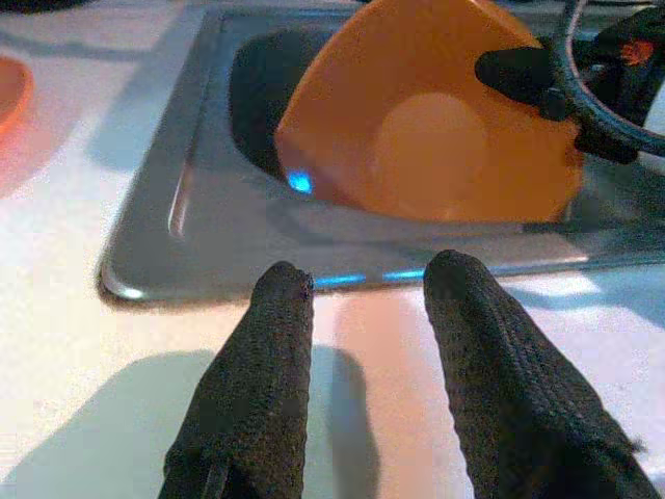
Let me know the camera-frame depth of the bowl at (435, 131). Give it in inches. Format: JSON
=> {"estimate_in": 10.6}
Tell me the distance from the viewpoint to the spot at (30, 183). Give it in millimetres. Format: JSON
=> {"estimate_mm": 181}
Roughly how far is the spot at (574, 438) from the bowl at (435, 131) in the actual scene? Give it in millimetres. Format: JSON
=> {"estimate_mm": 242}
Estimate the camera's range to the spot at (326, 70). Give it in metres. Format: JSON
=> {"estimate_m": 0.272}
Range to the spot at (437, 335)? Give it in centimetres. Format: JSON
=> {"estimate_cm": 9.3}
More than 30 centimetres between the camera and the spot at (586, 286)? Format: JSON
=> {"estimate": false}
